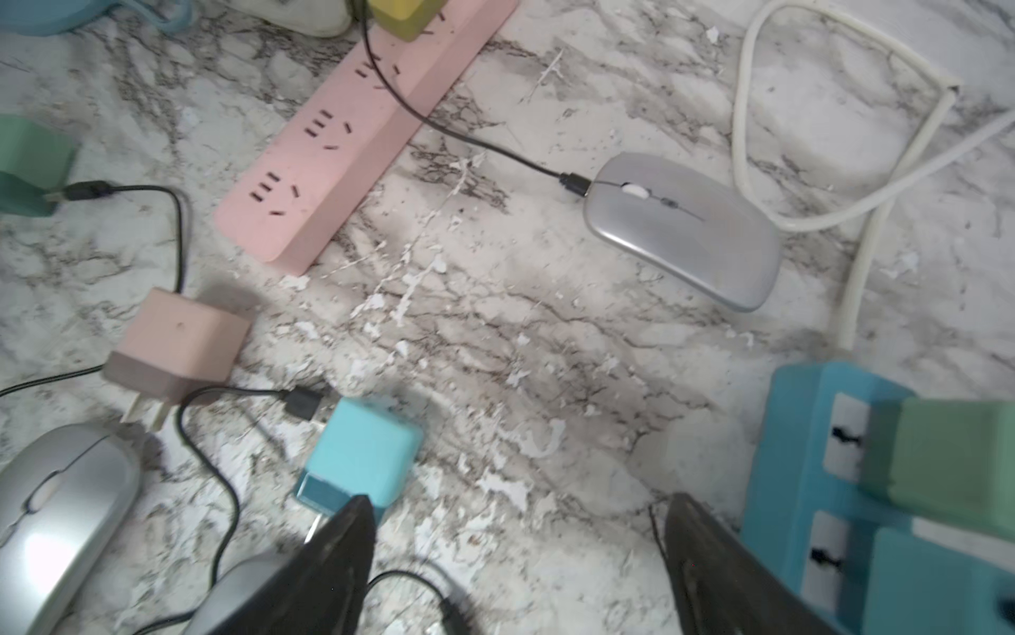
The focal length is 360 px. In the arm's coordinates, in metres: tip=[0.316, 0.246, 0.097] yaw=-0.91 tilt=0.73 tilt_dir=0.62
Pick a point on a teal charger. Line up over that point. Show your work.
Teal charger: pixel (368, 444)
Going straight down, the gripper lands at: (505, 471)
Offset right in the image ≈ -0.062 m
Offset up in the image ≈ 0.013 m
Image right, in the arm's axes = (cos(yaw), sin(yaw)) = (cos(-0.91), sin(-0.91)) = (0.614, -0.790)
Image up, in the arm's axes = (-sin(yaw), cos(yaw)) = (0.790, 0.614)
Move = offset right × image right + offset up × image up = -0.062 × (0.614, -0.790) + 0.013 × (0.790, 0.614) = (-0.028, 0.057) m
Goal = tip + move = (0.316, 0.246) + (-0.028, 0.057) = (0.288, 0.303) m
Distance to move = √((-0.028)² + 0.057²) = 0.064 m
Lined up before the move (within 0.02 m)? 0.064 ≥ 0.02, so no
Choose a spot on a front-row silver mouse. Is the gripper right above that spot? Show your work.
Front-row silver mouse: pixel (661, 210)
Going straight down, the gripper lands at: (505, 471)
Offset right in the image ≈ 0.080 m
Offset up in the image ≈ 0.125 m
Image right, in the arm's axes = (cos(yaw), sin(yaw)) = (cos(-0.91), sin(-0.91)) = (0.614, -0.790)
Image up, in the arm's axes = (-sin(yaw), cos(yaw)) = (0.790, 0.614)
Move = offset right × image right + offset up × image up = 0.080 × (0.614, -0.790) + 0.125 × (0.790, 0.614) = (0.148, 0.014) m
Goal = tip + move = (0.316, 0.246) + (0.148, 0.014) = (0.464, 0.260) m
Distance to move = √(0.148² + 0.014²) = 0.149 m
Lined up (within 0.02 m)? 0.149 ≥ 0.02, so no
